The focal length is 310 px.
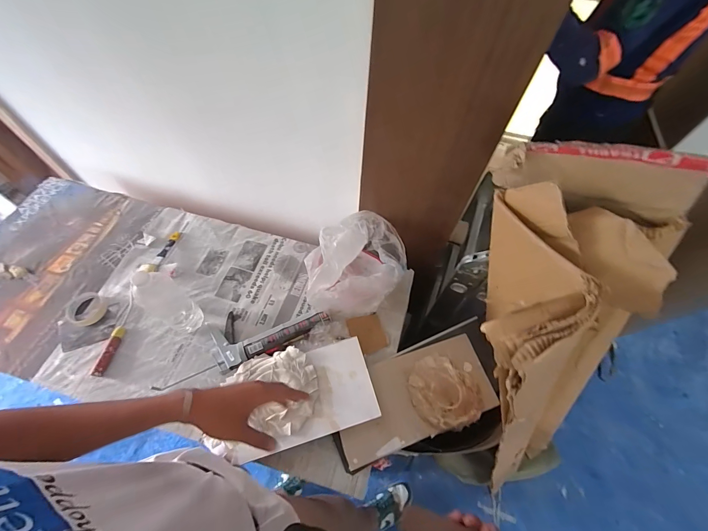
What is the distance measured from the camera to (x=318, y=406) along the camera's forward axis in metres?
0.675

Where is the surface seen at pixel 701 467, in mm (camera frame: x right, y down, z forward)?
(1463, 852, 1304)

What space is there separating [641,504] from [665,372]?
619 mm

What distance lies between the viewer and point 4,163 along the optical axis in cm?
150.3

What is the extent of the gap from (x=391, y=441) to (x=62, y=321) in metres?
0.870

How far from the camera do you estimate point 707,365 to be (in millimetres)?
1461

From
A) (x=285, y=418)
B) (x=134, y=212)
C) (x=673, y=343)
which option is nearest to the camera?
(x=285, y=418)

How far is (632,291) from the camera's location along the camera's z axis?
1.410 feet

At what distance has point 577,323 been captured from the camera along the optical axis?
1.245 feet

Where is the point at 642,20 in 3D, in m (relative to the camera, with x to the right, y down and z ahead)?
(0.691, -0.587, 0.742)

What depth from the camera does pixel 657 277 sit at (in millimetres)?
406

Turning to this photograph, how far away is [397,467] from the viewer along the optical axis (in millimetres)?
1293

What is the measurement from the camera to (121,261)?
89.0cm

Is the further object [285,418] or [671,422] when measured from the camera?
[671,422]

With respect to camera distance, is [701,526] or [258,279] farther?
[701,526]

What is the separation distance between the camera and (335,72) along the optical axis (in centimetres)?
57.8

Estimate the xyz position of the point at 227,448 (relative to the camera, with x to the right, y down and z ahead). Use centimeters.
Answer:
(-26.9, 38.8, 65.7)

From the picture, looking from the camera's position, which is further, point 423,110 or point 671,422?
point 671,422

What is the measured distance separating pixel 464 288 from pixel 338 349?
15.18 inches

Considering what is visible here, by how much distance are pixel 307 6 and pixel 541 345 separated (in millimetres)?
560

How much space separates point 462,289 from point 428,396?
29.9 cm

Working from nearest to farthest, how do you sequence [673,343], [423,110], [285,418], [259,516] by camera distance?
[259,516] → [423,110] → [285,418] → [673,343]

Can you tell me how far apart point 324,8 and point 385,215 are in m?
0.452
